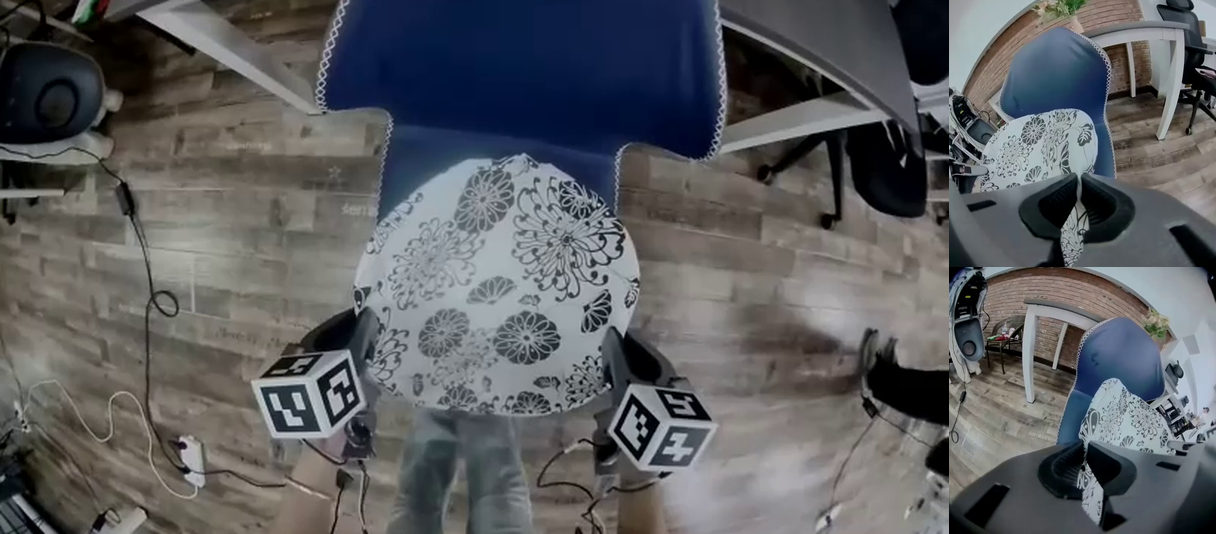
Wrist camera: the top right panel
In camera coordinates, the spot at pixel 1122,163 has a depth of 31.8 in.
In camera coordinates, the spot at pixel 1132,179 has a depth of 27.5 in.
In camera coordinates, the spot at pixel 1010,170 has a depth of 8.4 in.
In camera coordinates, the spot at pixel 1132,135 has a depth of 37.3 in.
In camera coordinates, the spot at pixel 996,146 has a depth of 9.1 in.
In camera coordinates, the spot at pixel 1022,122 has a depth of 10.5 in.
